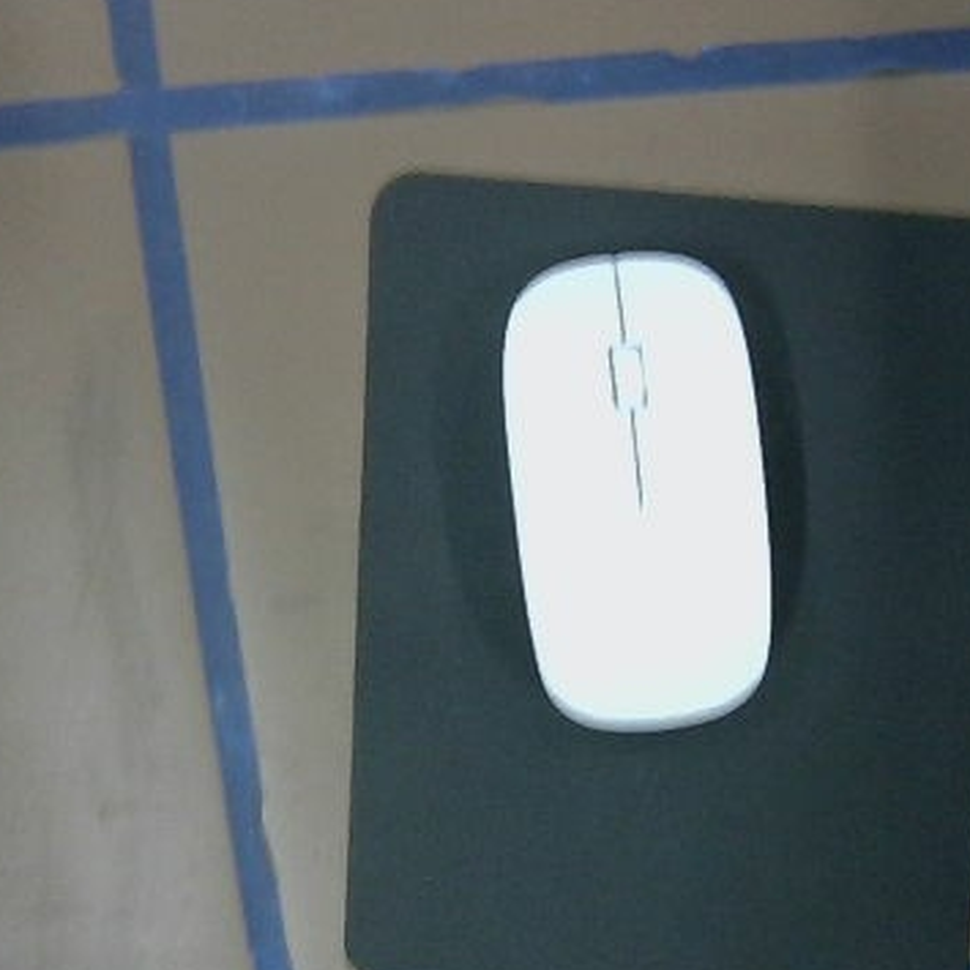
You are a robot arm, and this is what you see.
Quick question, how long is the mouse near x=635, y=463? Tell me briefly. Looks like 12.2 cm.
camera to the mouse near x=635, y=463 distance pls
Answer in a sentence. It's roughly 31.7 cm from the lens.
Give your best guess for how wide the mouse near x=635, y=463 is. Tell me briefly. Best guess: 6.4 cm.
